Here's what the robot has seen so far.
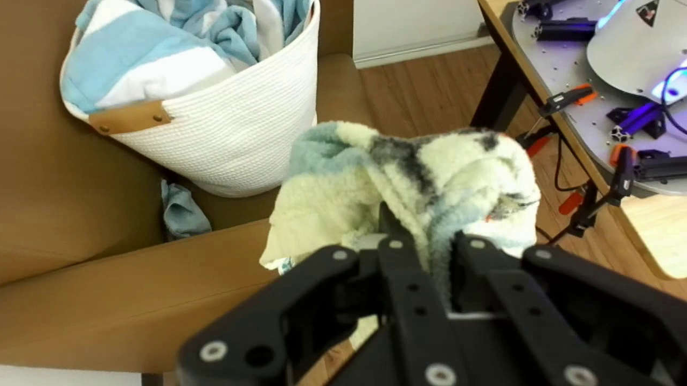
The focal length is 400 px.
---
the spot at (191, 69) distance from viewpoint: 65.6 centimeters.
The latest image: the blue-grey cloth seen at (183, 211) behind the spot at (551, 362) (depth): 74.4 centimeters.
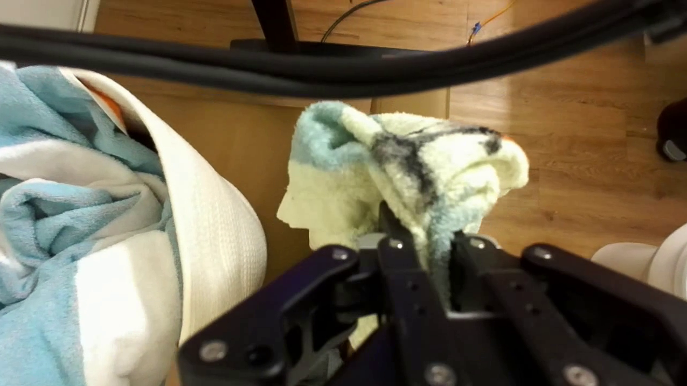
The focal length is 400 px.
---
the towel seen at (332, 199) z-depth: 16.8 centimeters.
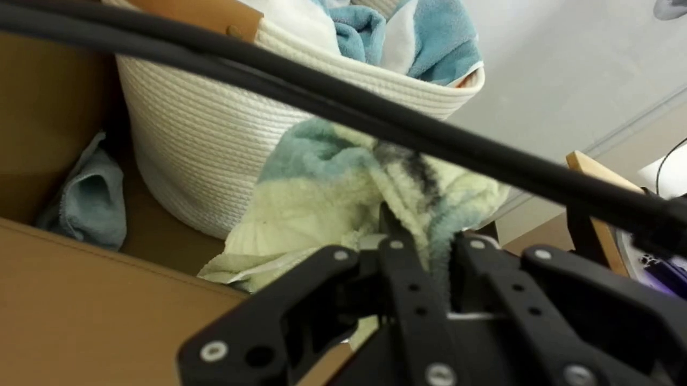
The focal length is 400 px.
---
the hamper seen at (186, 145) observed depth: 43.9 centimeters.
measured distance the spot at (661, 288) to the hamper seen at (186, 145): 68.5 centimeters.
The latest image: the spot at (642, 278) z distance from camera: 57.5 centimeters.
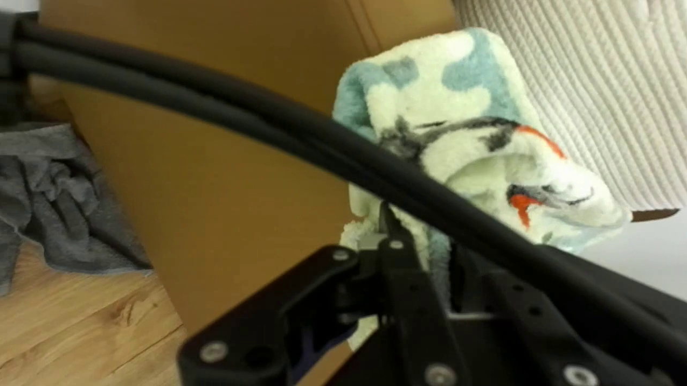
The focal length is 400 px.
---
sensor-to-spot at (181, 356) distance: 8.1 centimeters.
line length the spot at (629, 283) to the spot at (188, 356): 11.2 centimeters.
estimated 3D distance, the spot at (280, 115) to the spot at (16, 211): 71.7 centimeters.
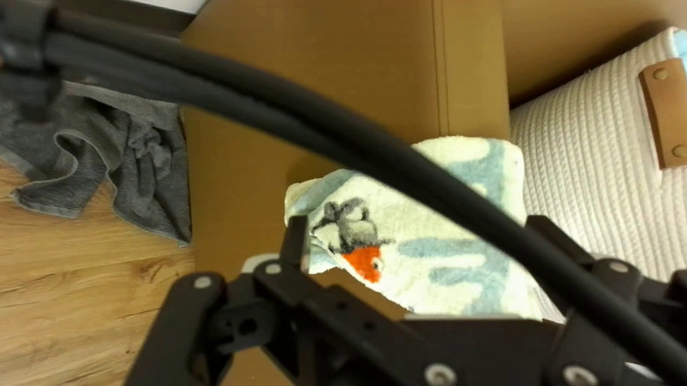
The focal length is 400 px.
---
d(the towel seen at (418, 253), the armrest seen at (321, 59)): 24.2 centimeters.
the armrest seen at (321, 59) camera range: 42.9 centimeters.
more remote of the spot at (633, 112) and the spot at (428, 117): The spot at (633, 112).
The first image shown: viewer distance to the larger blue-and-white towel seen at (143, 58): 60.8 centimeters.
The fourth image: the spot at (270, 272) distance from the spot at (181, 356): 27.5 centimeters.
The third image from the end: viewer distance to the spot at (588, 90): 130.8 centimeters.
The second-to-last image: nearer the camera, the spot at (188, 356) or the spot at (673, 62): The spot at (188, 356).
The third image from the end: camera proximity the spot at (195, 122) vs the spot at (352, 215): The spot at (352, 215).
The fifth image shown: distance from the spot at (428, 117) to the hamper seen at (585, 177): 27.9 centimeters.
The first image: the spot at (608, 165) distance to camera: 58.3 centimeters.
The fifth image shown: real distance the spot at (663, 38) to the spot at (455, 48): 31.4 centimeters.
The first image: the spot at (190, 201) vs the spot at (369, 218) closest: The spot at (369, 218).
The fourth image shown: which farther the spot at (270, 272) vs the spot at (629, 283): The spot at (270, 272).
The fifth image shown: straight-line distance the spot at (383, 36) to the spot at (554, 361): 33.5 centimeters.
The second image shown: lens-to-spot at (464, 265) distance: 12.9 centimeters.
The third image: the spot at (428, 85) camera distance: 38.9 centimeters.
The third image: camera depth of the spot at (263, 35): 33.5 centimeters.
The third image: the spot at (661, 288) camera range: 58.1 centimeters.
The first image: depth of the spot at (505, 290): 9.7 centimeters.
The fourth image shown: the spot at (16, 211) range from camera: 61.1 centimeters.
